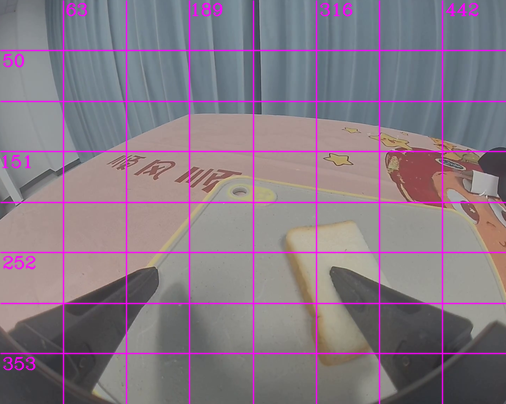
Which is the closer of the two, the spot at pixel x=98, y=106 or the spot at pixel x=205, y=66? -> spot at pixel x=205, y=66
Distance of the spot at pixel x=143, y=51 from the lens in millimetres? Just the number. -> 865
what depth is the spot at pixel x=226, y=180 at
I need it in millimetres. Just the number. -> 181
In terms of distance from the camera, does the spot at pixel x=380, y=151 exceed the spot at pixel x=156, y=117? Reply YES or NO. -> NO.
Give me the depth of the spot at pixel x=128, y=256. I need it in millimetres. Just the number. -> 114
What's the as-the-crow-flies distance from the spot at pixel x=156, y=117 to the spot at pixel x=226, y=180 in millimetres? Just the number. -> 1358
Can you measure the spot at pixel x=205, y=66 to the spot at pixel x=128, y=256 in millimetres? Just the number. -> 1094
